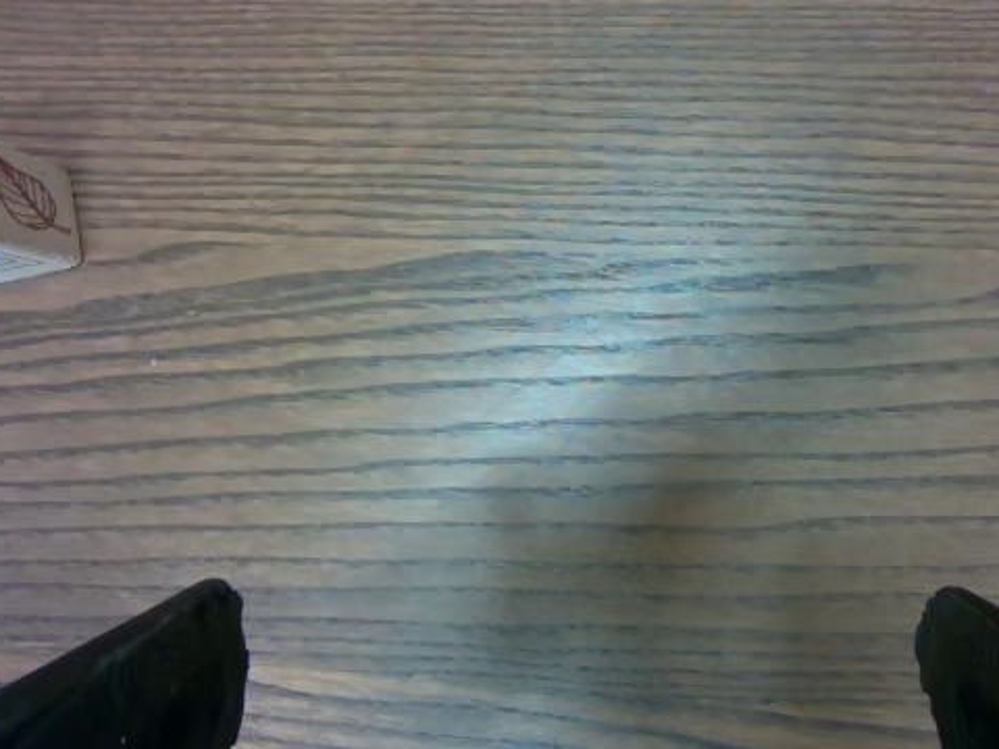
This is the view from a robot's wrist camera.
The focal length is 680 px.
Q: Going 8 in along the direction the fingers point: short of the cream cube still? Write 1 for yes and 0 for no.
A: 0
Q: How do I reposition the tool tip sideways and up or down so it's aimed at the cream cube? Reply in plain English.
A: Jog 6.1 in to the left and 1.2 in up.
